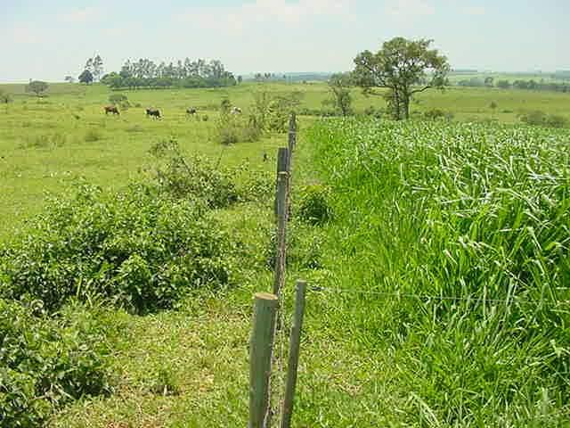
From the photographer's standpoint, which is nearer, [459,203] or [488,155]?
[459,203]

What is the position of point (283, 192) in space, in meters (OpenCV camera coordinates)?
(-0.01, -0.20, 4.90)

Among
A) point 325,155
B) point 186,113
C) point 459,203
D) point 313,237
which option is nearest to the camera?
point 459,203

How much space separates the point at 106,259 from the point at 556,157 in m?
5.50

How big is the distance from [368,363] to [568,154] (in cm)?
440

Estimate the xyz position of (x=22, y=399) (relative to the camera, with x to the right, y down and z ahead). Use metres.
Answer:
(-1.71, 1.21, 3.42)

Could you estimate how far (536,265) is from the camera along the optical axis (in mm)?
3852

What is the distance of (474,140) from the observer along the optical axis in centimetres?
851

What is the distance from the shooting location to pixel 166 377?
4191 mm

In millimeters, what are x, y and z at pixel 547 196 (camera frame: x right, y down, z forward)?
(2040, -135, 4090)

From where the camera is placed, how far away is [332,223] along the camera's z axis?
830 cm

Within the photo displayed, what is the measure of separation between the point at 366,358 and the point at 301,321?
7.39 ft

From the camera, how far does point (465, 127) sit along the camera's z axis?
14.1 meters

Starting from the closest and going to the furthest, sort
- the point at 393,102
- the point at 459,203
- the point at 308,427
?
1. the point at 308,427
2. the point at 459,203
3. the point at 393,102

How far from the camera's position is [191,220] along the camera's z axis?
665cm

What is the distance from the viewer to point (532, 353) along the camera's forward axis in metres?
3.45

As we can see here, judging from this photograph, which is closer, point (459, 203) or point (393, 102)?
point (459, 203)

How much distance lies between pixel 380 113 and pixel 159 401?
53938 mm

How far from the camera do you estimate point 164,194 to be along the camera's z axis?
903 cm

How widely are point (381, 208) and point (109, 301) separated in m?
3.35

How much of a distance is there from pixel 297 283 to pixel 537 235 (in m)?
2.68

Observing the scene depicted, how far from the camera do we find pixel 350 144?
11.3m

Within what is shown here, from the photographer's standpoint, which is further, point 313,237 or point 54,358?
point 313,237
